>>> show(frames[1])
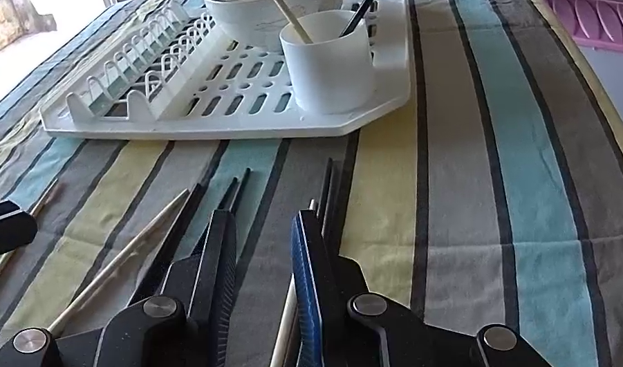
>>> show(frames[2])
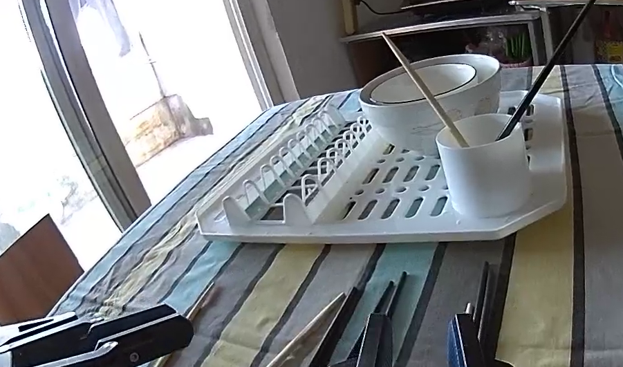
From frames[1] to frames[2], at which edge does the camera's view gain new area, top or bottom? top
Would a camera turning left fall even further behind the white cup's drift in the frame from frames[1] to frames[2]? yes
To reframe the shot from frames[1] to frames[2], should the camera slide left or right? left
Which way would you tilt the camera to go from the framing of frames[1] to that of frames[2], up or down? up
